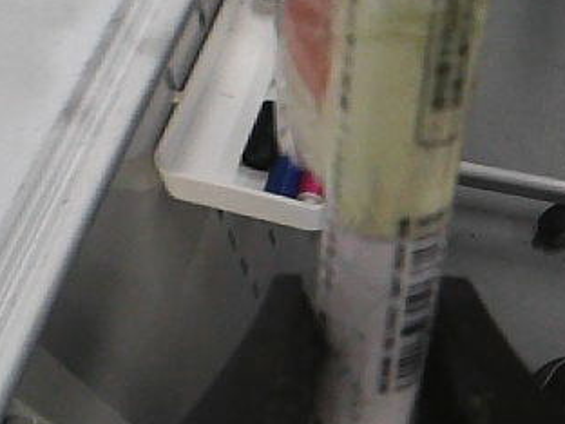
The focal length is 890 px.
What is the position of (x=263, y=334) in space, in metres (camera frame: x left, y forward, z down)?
(0.002, 0.098, 0.013)

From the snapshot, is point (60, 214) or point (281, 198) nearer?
point (60, 214)

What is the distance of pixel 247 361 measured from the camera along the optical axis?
0.093 meters

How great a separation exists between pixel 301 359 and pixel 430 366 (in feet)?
0.051

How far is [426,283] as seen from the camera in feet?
0.338

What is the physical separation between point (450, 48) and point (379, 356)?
0.039 m

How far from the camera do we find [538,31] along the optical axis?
4.409 ft

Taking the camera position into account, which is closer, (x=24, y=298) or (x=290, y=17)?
(x=290, y=17)

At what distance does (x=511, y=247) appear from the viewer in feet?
3.830

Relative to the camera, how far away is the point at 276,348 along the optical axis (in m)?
0.095

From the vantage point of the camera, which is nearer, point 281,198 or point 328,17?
point 328,17

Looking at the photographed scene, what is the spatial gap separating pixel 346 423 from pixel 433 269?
0.024 m

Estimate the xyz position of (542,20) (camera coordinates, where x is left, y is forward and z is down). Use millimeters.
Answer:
(-409, 1354, -298)

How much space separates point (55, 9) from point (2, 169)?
48 mm

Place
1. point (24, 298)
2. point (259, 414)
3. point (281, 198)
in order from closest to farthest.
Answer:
point (259, 414) < point (24, 298) < point (281, 198)

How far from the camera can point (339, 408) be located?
0.370ft

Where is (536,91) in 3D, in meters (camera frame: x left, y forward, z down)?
(-0.379, 1.295, -0.177)

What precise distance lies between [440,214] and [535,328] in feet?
3.528

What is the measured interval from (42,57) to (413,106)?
179mm

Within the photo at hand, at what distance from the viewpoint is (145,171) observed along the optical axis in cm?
42.3

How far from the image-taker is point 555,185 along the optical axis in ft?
3.825

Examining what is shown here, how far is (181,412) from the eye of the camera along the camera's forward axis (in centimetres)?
51.2

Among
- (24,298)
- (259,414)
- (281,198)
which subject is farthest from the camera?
(281,198)
